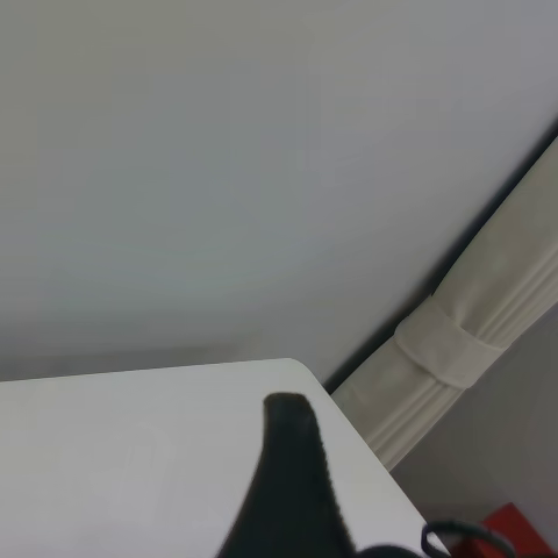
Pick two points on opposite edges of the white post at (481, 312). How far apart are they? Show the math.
Actual size ~ 14.8 cm
Opposite edges: (443, 278), (514, 341)
Apparent size = sqrt((514 - 443)**2 + (341 - 278)**2) = 95 px
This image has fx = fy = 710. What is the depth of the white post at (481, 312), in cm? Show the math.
Distance from the camera = focal length * actual size / apparent size = 710 * 14.8 / 95 = 110.6 cm
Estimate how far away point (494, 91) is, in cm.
84.9
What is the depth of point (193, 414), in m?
0.739
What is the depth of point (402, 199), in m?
0.938
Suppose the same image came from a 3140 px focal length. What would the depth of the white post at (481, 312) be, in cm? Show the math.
Distance from the camera = focal length * actual size / apparent size = 3140 * 14.8 / 95 = 489.2 cm
